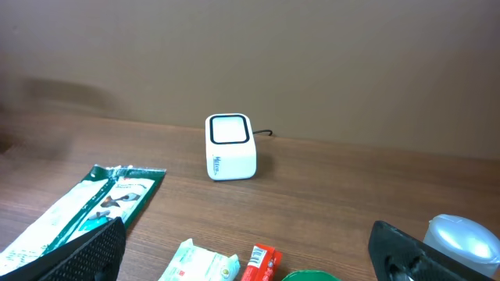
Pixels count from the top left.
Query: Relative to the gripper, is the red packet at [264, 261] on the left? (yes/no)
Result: No.
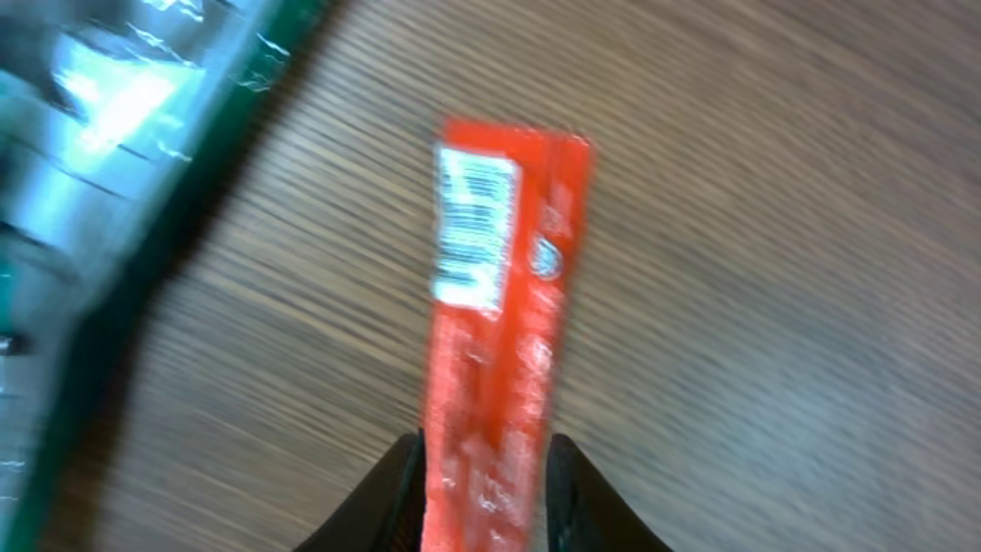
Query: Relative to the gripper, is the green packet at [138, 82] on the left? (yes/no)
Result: Yes.
